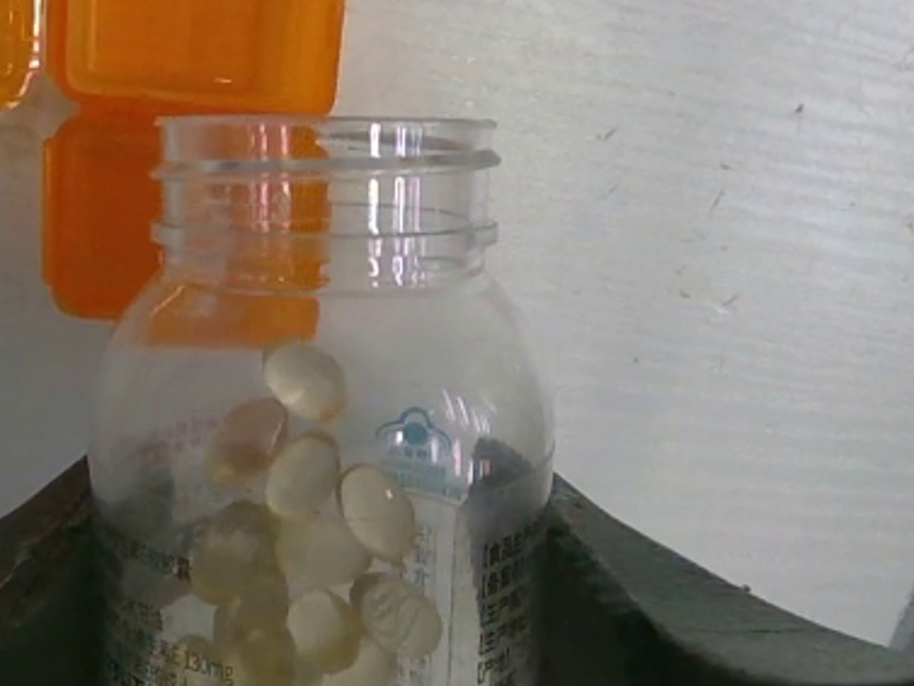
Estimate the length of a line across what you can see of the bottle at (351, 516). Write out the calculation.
Real size ≈ 4.7 cm
Endpoints: (98, 516), (537, 516)
Size in the image = 537 - 98 = 439 px
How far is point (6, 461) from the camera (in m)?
0.17
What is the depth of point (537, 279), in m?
0.17
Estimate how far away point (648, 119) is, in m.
0.17
